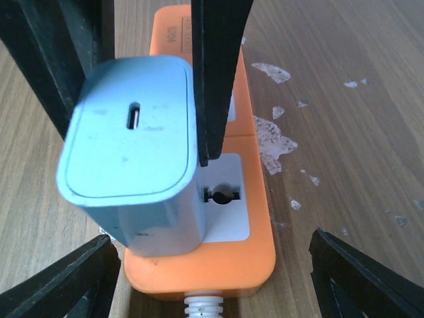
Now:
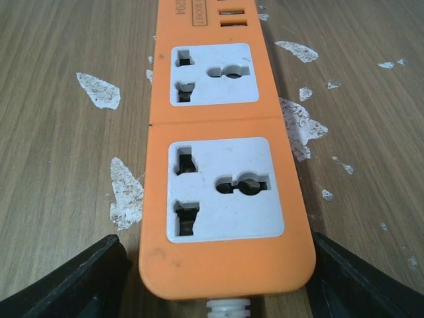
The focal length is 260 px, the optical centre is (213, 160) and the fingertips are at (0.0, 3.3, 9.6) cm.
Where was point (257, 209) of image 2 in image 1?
[227, 216]
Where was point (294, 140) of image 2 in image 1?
[267, 155]
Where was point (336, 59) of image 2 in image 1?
[306, 80]
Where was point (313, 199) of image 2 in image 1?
[283, 209]
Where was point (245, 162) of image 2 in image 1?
[219, 175]
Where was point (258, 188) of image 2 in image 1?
[232, 198]
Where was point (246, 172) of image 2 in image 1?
[221, 184]
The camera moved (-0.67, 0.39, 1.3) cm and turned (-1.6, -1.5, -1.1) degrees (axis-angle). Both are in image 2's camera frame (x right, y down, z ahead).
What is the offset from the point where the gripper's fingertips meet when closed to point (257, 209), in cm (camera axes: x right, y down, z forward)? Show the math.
Match in image 1: (227, 216)
Lens distortion: small
Corrected for the turn = (227, 216) rotated by (1.6, 1.5, 1.1) degrees = (233, 209)
Parallax in x = 233 - 257 = -24 px
Pixels from centre = 233 - 213 = 20 px
Depth = (focal length · move right - pixels from centre · move ahead) / parallax = (260 · (-0.67) - 20 · 1.3) / (-24) = (-174.2 - 26) / (-24) = -200.2 / (-24) = 8.3 cm
Right of the camera = (x - centre x) · depth / focal length = (257 - 213) · 8.3 / 260 = 1.4 cm
Down from the camera = (y - centre y) · depth / focal length = (209 - 160) · 8.3 / 260 = 1.6 cm
Offset = (right, down, depth) - fingertips = (1.4, 1.6, 8.3) - (0.0, 3.3, 9.6) = (1.4, -1.7, -1.3) cm
Between the fingers? no
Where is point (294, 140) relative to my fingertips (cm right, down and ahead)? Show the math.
Match in image 1: (267, 155)
Lens distortion: small
Corrected for the turn = (267, 155) rotated by (1.6, 1.5, 1.1) degrees = (274, 149)
Parallax in x = 274 - 294 = -20 px
Pixels from centre = 274 - 213 = 61 px
Depth = (focal length · move right - pixels from centre · move ahead) / parallax = (260 · (-0.67) - 61 · 1.3) / (-20) = (-174.2 - 79.3) / (-20) = -253.5 / (-20) = 12.7 cm
Right of the camera = (x - centre x) · depth / focal length = (294 - 213) · 12.7 / 260 = 4.0 cm
Down from the camera = (y - centre y) · depth / focal length = (140 - 160) · 12.7 / 260 = -1.0 cm
Offset = (right, down, depth) - fingertips = (4.0, -1.0, 12.7) - (0.0, 3.3, 9.6) = (4.0, -4.3, 3.1) cm
Between the fingers? no
